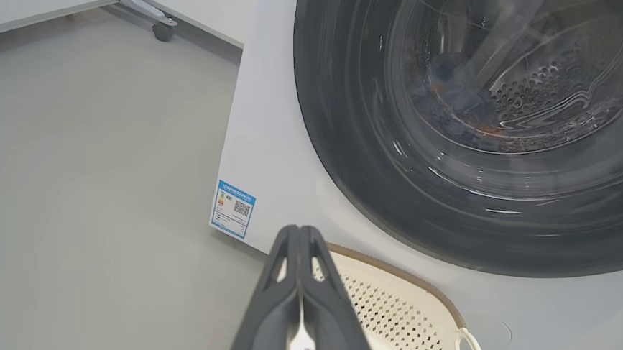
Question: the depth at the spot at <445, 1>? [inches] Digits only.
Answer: 14.4

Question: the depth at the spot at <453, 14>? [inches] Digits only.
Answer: 14.7

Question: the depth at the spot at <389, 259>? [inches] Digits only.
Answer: 21.1

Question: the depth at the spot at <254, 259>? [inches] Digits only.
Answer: 24.5

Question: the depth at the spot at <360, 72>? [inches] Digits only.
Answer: 15.4

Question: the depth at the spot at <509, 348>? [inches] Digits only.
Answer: 22.2

